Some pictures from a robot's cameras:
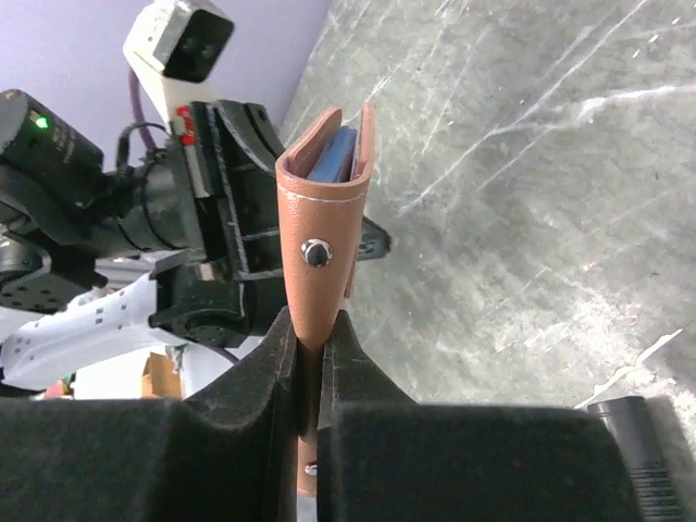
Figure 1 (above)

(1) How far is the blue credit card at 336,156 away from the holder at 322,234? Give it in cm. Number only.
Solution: 2.7
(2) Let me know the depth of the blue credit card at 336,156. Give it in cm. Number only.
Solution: 11.8
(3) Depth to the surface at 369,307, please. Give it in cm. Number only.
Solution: 41.0
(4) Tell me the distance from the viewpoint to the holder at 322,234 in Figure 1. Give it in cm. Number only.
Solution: 10.1
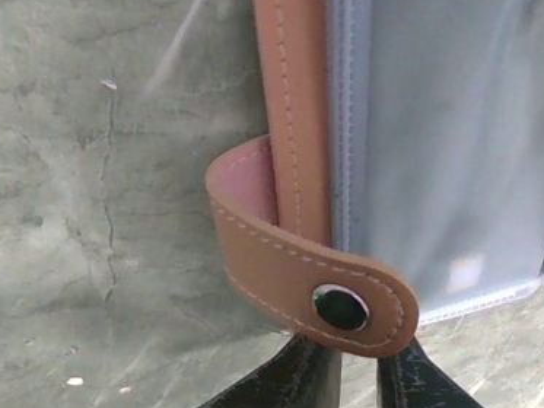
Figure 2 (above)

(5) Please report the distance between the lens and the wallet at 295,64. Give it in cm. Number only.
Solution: 10.8
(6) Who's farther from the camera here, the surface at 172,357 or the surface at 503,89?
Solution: surface at 172,357
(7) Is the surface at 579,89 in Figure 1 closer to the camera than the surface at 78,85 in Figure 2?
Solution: No
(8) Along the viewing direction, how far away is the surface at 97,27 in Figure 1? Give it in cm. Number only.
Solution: 50.4
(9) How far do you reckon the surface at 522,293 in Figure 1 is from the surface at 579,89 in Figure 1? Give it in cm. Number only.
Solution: 11.6
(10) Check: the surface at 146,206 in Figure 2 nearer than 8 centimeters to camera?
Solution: No
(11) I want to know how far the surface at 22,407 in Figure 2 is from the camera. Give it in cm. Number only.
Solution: 14.2
